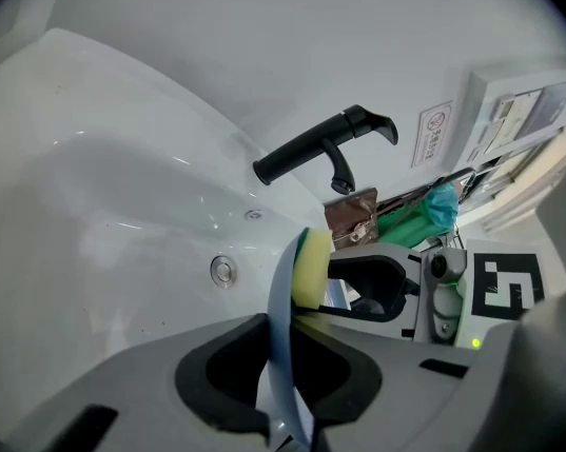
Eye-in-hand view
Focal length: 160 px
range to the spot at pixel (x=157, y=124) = 117 mm.
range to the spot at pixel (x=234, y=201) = 216 mm.
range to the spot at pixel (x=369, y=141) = 355 mm.
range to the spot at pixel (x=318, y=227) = 454 mm.
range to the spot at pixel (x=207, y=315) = 207 mm.
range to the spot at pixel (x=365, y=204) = 566 mm.
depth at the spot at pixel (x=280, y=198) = 297 mm.
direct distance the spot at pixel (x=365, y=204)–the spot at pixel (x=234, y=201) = 516 mm.
